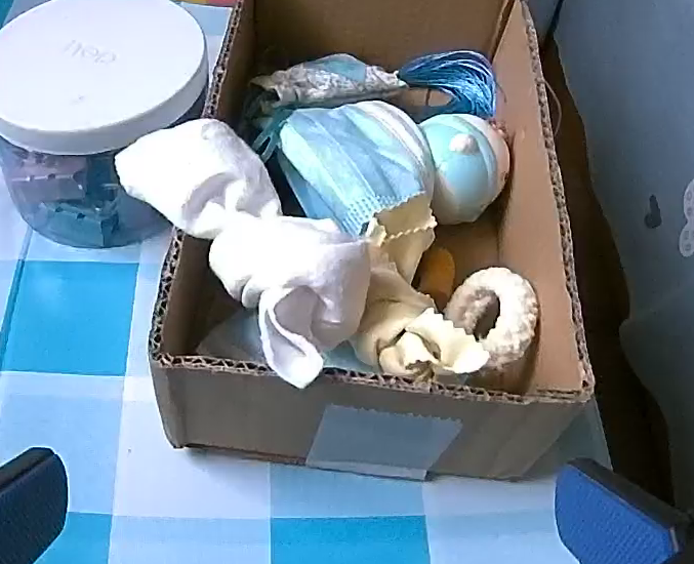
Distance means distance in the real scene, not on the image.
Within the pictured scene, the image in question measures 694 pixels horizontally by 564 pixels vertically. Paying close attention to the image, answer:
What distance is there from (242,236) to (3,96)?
0.121 metres

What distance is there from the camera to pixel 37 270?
302 millimetres

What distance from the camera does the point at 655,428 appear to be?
0.793 metres

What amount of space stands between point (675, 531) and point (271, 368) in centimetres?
13.3

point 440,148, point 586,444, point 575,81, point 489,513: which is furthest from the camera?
point 575,81

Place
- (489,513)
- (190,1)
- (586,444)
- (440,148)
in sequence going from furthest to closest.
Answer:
1. (190,1)
2. (440,148)
3. (586,444)
4. (489,513)

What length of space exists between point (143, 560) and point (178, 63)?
0.185m

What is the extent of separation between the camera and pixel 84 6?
304 mm

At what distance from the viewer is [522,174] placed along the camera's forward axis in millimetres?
305

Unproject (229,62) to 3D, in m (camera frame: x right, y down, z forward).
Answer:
(-0.047, -0.088, 0.295)

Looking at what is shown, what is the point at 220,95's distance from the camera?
28.5 centimetres

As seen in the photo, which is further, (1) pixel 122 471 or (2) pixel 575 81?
(2) pixel 575 81

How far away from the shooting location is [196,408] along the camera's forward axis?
0.231 meters

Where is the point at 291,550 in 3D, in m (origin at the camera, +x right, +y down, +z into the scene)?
(-0.018, 0.089, 0.244)

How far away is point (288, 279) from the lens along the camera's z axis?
0.217 m

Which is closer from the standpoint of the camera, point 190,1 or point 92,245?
point 92,245

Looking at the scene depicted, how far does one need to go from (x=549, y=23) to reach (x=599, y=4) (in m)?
0.152

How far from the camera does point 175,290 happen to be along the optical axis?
0.229 m

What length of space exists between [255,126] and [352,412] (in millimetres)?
138

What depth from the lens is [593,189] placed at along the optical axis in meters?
1.038

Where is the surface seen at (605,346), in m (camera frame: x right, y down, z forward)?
(0.328, 0.081, 0.931)

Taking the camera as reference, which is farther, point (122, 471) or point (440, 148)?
point (440, 148)

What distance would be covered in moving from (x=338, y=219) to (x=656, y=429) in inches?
25.67
